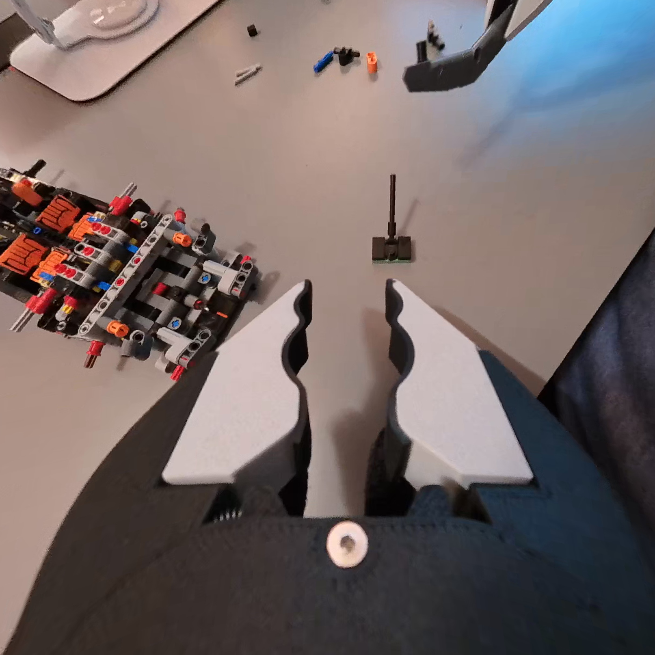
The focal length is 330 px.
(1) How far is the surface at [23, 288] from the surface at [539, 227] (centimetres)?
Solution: Approx. 33.7 cm.
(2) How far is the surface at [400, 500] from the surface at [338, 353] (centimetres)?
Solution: Approx. 8.1 cm.
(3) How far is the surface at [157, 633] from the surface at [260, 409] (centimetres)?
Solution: Approx. 3.9 cm.
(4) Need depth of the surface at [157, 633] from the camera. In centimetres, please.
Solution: Approx. 4.4 cm.
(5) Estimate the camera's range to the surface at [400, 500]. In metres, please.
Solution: Approx. 0.158 m.
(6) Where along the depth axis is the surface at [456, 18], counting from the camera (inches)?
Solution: Approx. 10.7 in.
